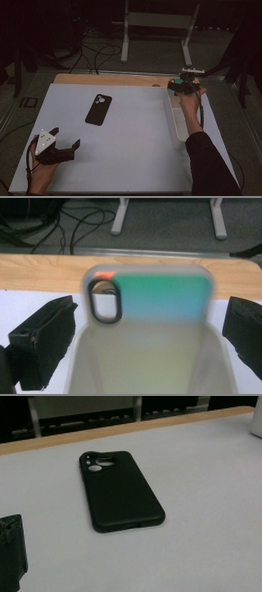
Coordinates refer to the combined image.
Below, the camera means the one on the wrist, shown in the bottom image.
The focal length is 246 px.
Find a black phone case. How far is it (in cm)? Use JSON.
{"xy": [121, 491], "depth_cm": 28.7}
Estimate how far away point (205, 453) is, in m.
0.392
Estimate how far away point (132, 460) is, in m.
0.347
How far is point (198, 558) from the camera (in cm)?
22.4
